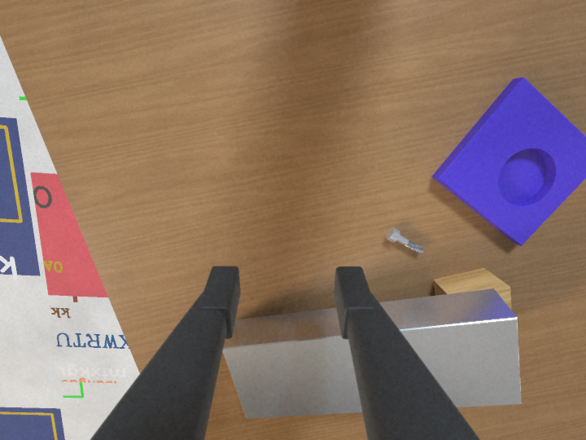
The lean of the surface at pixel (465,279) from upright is 0°.
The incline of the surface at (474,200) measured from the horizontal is 1°.
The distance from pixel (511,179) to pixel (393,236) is 72 mm.
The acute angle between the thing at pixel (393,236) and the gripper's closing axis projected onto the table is 29°.
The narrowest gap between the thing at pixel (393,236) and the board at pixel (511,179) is 33 mm.
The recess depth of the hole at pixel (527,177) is 6 mm.
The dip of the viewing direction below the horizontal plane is 74°.
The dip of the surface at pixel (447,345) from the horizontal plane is 11°.
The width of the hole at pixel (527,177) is 31 mm.
